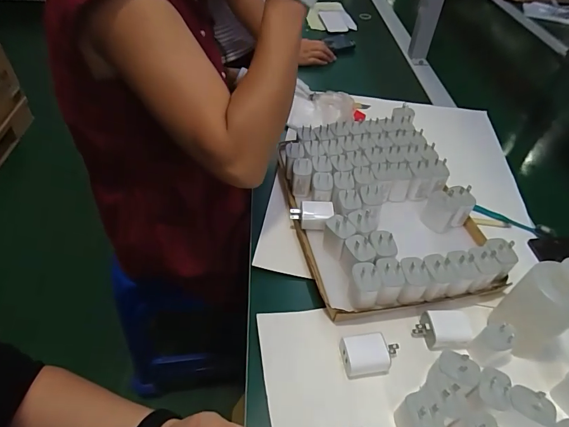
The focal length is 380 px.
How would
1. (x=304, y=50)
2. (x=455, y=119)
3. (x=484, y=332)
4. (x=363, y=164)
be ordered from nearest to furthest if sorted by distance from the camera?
(x=484, y=332) < (x=363, y=164) < (x=455, y=119) < (x=304, y=50)

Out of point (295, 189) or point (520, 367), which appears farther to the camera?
point (295, 189)

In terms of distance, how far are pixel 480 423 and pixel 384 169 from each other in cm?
35.1

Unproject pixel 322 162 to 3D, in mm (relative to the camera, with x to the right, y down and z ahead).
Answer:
(60, -79, 593)

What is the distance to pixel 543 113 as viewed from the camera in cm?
114.4

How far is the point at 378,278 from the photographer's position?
0.45m

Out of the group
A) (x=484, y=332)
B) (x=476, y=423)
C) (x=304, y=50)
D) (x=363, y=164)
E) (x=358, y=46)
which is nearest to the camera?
(x=476, y=423)

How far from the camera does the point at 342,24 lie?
1.09 metres

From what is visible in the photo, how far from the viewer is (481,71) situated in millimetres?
1776

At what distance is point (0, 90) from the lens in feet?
5.42

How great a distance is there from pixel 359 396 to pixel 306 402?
2.44 inches

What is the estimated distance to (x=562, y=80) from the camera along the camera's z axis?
1054mm

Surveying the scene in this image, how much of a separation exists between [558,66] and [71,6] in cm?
118.3

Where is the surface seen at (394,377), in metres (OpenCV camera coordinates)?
(0.128, 0.191, 0.442)

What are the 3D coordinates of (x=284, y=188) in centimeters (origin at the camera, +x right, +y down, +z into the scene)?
(0.0, -4.0, 61.4)

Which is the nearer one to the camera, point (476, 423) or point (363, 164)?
point (476, 423)

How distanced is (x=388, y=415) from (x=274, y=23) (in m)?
0.47

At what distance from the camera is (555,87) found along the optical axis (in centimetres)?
107.9

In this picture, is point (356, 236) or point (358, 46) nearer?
point (356, 236)

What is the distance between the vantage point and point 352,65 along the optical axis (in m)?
0.95

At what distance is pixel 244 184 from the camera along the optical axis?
0.48m

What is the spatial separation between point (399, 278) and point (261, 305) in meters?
0.17

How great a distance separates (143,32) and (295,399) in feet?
1.49
